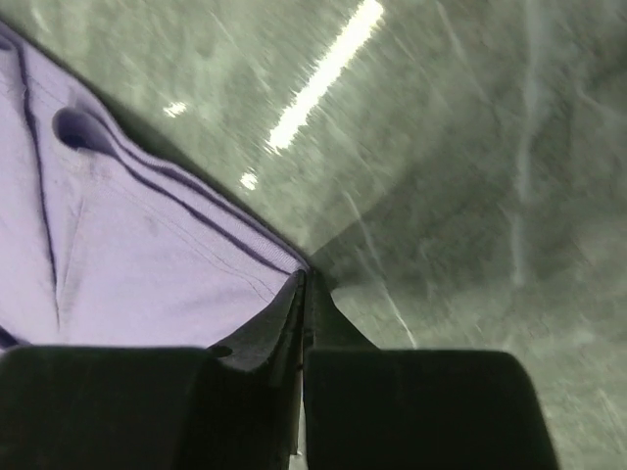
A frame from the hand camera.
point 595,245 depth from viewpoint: 9.7 cm.
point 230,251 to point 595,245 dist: 12.2 cm.
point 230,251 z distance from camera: 15.6 cm.
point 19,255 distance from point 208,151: 20.4 cm.
